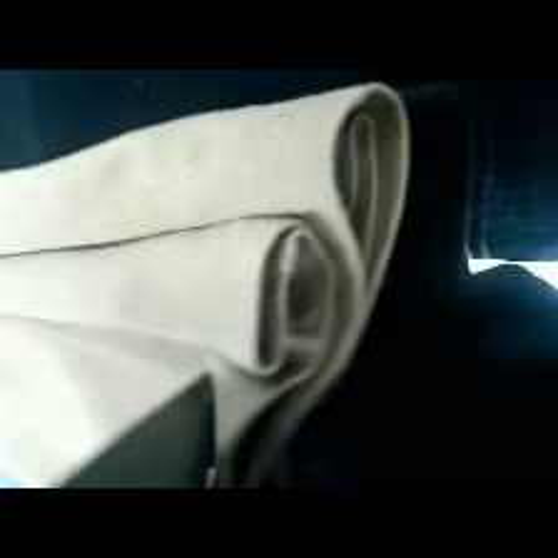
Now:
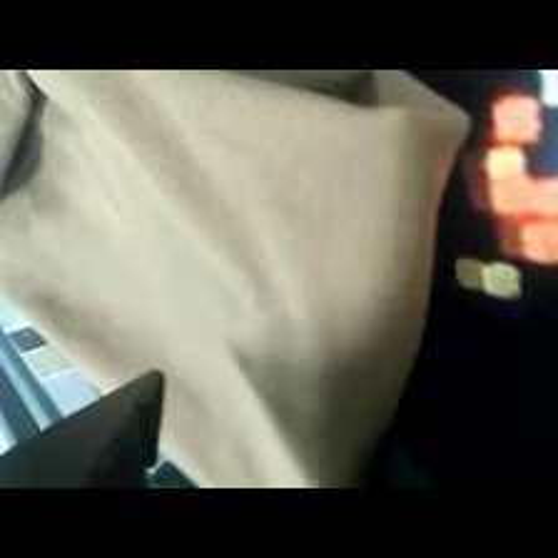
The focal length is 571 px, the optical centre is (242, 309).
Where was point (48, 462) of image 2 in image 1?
on the gripper
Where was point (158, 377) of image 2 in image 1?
on the gripper
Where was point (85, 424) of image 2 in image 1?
on the gripper
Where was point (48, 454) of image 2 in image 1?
on the gripper
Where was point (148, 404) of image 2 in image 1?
on the gripper
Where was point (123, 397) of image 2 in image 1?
on the gripper
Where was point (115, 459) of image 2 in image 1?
on the gripper
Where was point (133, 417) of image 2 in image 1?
on the gripper
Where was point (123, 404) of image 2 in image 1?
on the gripper
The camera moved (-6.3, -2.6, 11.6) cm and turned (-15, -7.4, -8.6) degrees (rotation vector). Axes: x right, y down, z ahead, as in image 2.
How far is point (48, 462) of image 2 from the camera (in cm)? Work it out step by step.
Same point in image 1: it moves with the camera, so can't triangulate
Depth ≈ 10.6 cm
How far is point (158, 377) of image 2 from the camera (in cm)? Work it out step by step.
Same point in image 1: it moves with the camera, so can't triangulate
Depth ≈ 15.9 cm
